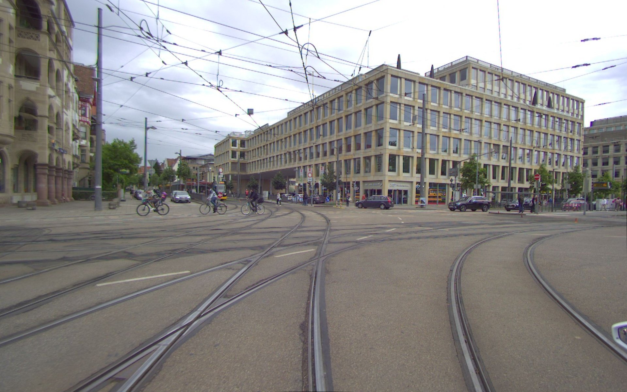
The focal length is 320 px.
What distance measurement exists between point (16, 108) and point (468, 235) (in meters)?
31.1

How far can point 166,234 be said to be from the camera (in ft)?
35.9

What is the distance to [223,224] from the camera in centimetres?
1415

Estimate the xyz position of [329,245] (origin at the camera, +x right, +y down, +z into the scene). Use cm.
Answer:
(38, 130, 930)

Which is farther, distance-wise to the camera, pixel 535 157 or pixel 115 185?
pixel 535 157

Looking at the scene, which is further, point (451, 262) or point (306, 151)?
point (306, 151)

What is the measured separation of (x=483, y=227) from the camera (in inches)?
600

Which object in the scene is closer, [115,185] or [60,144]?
[60,144]

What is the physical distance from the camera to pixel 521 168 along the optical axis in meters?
64.0

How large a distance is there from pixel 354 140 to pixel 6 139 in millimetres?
43296

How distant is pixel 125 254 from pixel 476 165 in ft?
157

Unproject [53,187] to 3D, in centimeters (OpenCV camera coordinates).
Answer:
(-2192, -90, 2683)

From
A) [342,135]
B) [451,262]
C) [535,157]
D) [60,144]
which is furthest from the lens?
[535,157]

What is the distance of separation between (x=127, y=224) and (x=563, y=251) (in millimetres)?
15246

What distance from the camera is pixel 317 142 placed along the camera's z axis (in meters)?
64.8

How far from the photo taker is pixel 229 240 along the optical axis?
965 cm

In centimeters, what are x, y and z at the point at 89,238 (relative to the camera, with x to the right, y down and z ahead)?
(-673, 115, 956)

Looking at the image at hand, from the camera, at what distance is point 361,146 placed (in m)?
51.8

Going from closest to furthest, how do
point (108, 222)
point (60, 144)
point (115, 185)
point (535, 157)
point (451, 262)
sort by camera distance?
point (451, 262) < point (108, 222) < point (60, 144) < point (115, 185) < point (535, 157)

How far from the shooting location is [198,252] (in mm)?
7822

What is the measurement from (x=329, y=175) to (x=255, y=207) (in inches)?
1090

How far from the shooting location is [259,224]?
14.4 meters

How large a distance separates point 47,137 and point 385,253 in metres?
28.8
